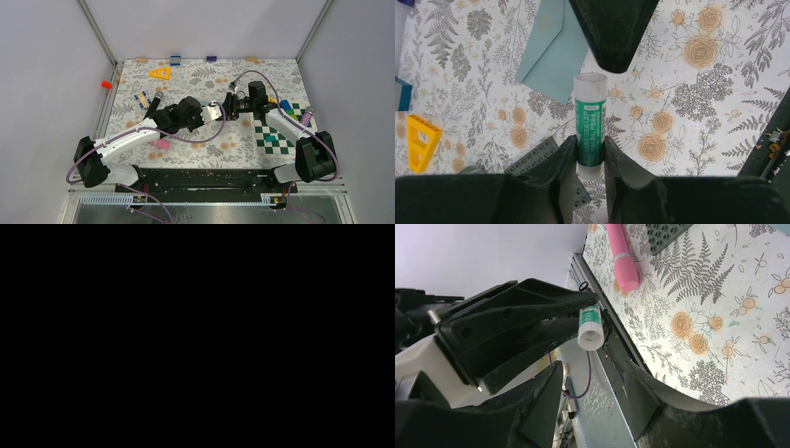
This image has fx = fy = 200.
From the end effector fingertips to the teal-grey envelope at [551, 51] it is 233 mm.
